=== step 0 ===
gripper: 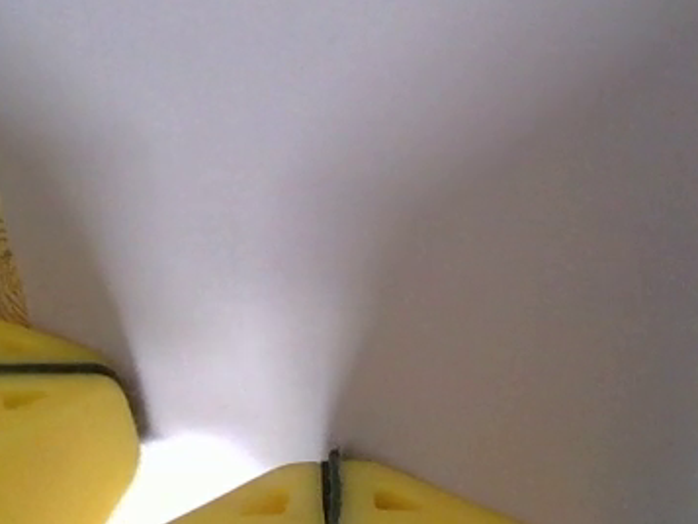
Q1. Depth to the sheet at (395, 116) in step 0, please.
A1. 7.5 cm.

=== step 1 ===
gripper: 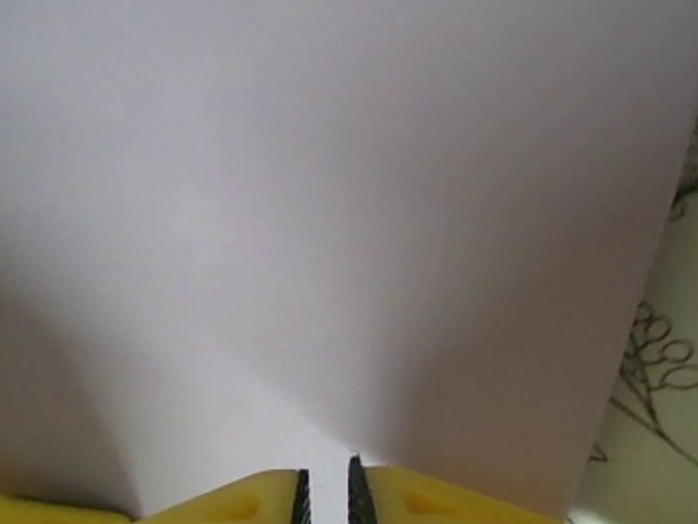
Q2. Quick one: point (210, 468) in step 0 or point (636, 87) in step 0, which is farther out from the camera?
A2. Point (210, 468) in step 0.

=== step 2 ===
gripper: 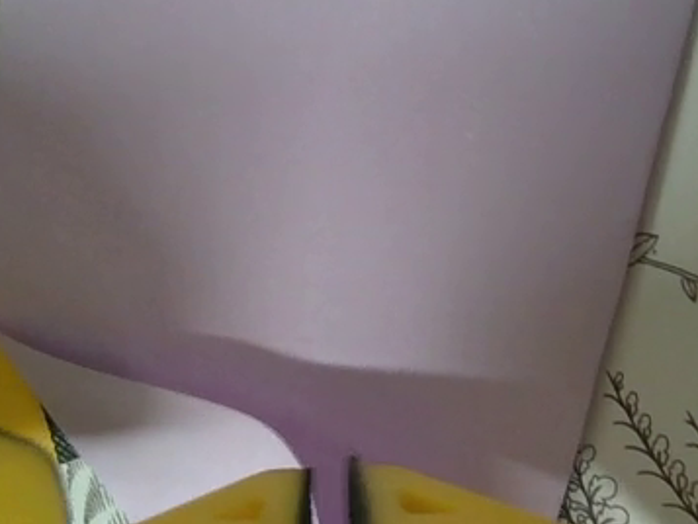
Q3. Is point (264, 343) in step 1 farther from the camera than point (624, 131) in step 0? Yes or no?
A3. Yes.

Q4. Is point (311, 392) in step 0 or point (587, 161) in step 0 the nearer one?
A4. Point (587, 161) in step 0.

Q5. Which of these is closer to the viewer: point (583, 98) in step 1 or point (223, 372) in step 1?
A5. Point (583, 98) in step 1.

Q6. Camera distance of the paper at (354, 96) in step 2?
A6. 10.2 cm.

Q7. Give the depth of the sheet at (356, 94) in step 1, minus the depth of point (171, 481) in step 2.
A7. -2.8 cm.

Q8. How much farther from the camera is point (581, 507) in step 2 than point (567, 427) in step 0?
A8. 2.6 cm.

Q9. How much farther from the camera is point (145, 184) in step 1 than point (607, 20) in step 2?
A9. 3.1 cm.

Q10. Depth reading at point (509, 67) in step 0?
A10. 6.8 cm.

